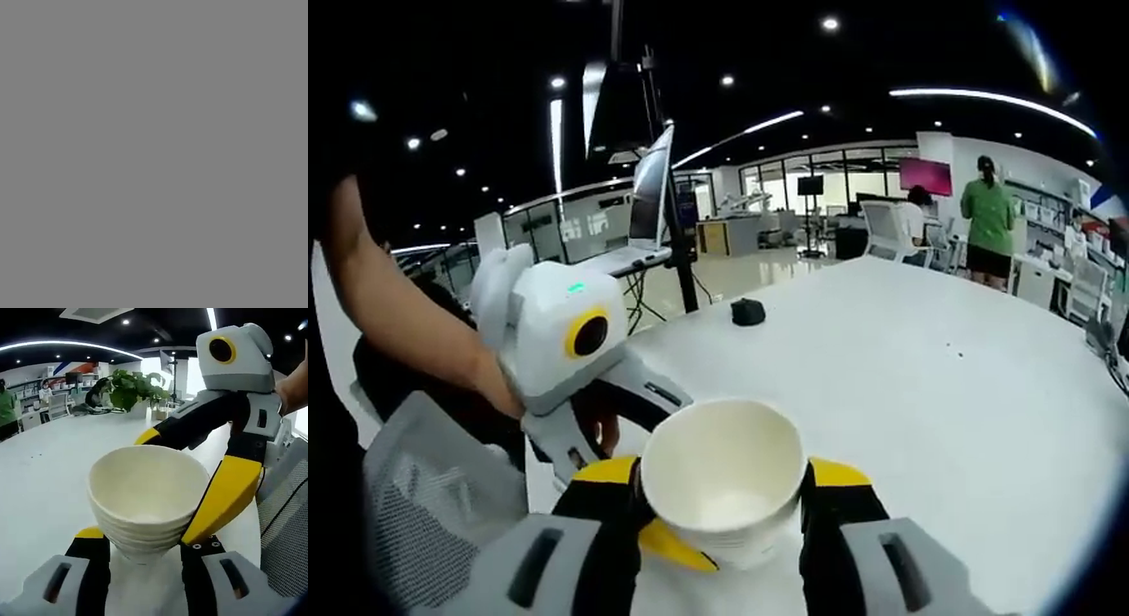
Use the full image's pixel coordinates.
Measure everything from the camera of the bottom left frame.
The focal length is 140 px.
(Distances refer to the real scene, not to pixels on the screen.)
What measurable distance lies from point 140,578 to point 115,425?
0.615 meters

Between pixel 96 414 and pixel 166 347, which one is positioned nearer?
pixel 96 414

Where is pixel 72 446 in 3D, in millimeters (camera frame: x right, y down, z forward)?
(-275, -54, 396)

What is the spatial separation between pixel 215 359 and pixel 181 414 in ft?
0.221

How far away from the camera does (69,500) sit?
200 millimetres

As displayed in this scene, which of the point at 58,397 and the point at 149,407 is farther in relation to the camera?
the point at 58,397

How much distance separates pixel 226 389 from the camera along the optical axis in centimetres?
10.8

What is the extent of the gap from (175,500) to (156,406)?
73.6cm

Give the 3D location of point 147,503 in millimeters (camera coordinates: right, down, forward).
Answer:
(-5, 34, 105)

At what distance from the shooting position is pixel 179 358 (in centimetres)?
454.0

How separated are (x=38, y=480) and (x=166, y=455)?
0.306 metres

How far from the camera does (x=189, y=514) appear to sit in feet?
0.206

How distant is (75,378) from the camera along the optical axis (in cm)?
290.0

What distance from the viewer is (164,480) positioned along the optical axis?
0.346ft

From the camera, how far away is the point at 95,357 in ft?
14.081

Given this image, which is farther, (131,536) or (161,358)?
(161,358)

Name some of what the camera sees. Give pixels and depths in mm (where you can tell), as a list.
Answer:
- white table (31, 488): 203 mm
- grey mesh chair (301, 520)
- potted plant (133, 388): 602 mm

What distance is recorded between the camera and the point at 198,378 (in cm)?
451.0
